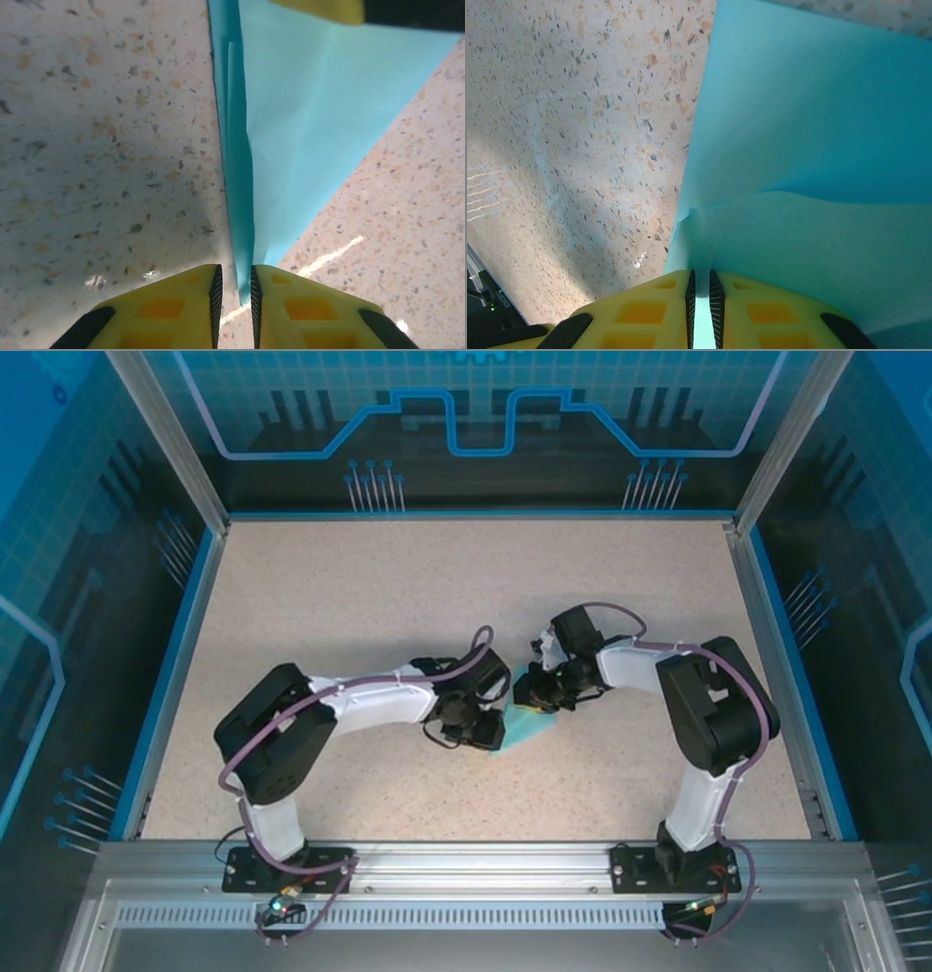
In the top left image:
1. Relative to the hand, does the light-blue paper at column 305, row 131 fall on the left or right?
Right
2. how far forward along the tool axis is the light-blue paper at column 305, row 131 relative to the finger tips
0.03 metres
